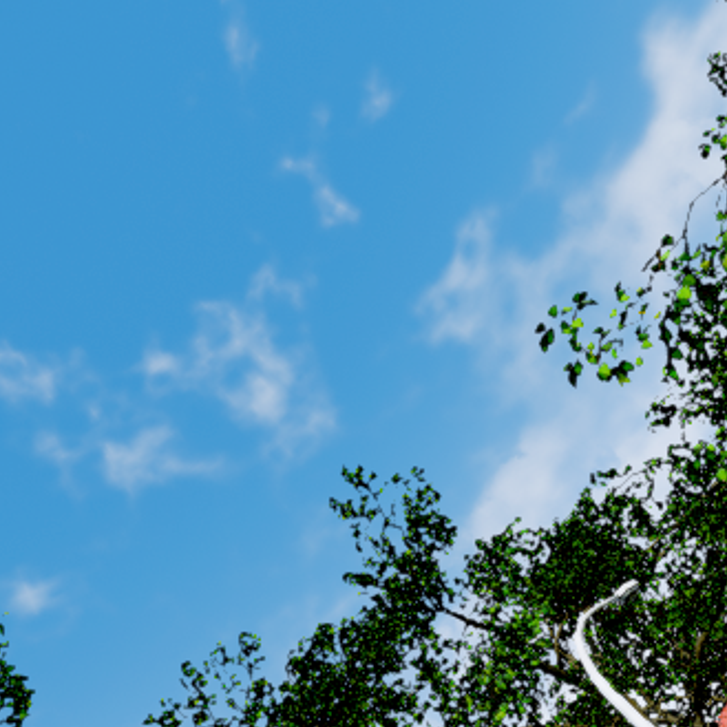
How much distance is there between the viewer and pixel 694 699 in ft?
56.0

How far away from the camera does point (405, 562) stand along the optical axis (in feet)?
48.2

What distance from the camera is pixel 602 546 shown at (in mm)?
19722

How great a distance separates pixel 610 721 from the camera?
20.5 m

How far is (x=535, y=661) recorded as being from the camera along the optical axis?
9.93 meters

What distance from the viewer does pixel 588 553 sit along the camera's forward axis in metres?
16.1

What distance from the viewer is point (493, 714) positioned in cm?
887

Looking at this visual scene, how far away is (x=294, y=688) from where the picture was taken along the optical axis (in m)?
14.0
